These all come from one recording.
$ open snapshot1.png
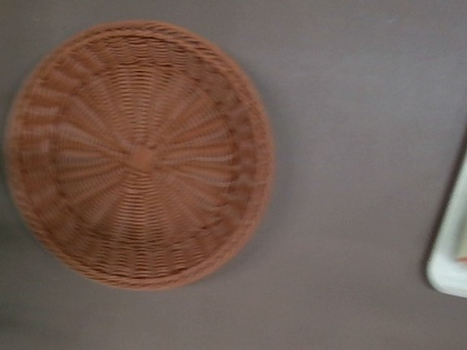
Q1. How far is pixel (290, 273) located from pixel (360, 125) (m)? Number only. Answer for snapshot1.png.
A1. 0.197

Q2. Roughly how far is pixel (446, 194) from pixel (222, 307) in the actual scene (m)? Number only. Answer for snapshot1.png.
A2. 0.306

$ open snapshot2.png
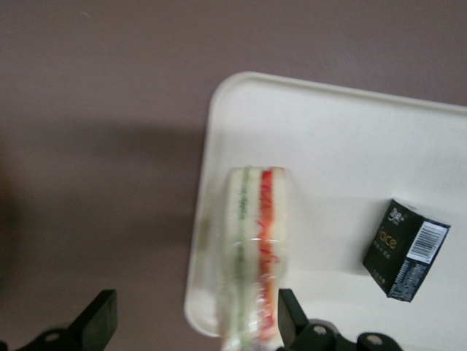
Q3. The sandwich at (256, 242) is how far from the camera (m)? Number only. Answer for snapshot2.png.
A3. 0.198

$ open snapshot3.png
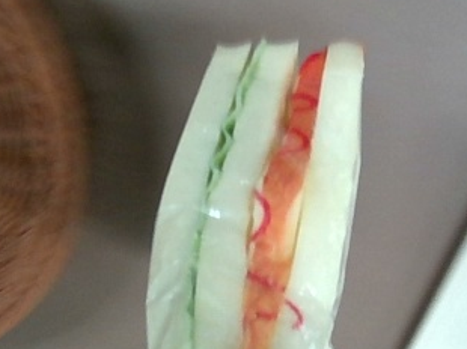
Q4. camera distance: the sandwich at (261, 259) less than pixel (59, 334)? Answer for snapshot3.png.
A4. Yep

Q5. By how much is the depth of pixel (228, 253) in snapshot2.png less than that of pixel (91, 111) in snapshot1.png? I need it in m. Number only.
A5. 0.289

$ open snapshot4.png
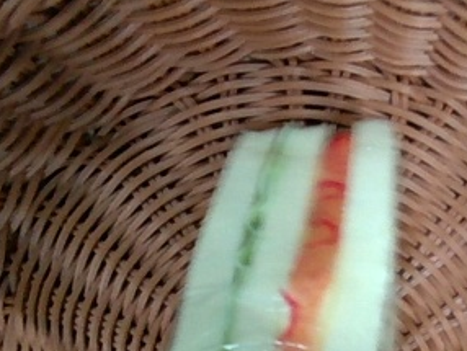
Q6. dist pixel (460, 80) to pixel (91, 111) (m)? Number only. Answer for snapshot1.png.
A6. 0.422

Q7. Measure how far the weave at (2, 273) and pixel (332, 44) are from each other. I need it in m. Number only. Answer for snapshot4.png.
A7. 0.136

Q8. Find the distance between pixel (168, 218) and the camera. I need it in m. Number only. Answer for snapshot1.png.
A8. 0.514

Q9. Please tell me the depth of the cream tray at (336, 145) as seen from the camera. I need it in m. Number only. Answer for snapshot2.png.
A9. 0.261

